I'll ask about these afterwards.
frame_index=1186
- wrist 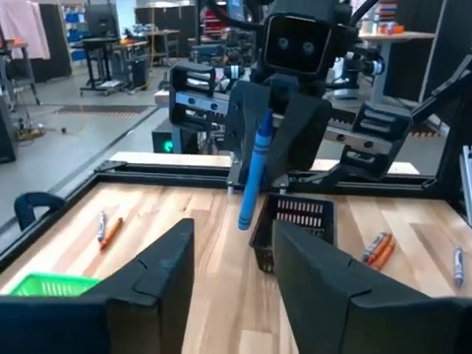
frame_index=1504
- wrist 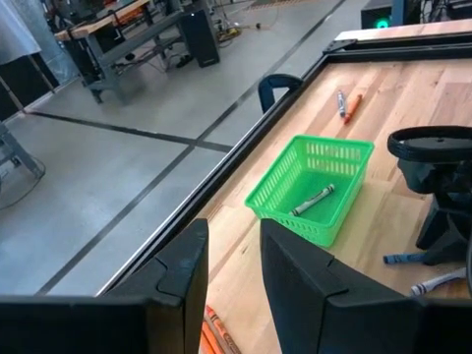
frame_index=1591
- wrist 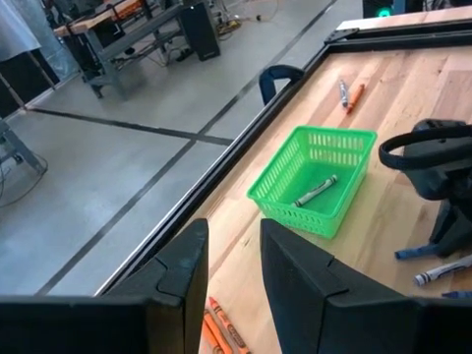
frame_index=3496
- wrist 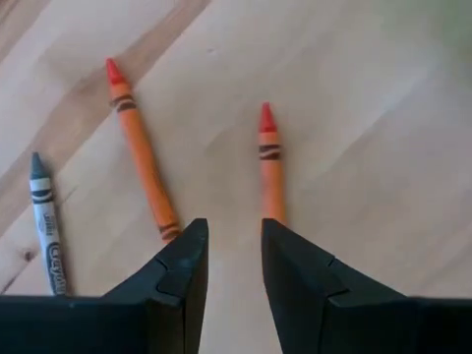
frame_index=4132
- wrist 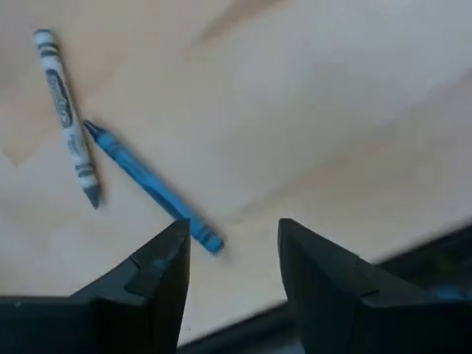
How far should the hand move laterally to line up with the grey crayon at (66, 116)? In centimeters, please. Left 8.2 cm.
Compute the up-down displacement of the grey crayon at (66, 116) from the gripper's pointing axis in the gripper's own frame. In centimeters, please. Up 3.1 cm.
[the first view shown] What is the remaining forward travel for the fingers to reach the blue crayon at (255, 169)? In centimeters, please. About 7.9 cm.
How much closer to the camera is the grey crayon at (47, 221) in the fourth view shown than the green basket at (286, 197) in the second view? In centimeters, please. 30.5 cm.
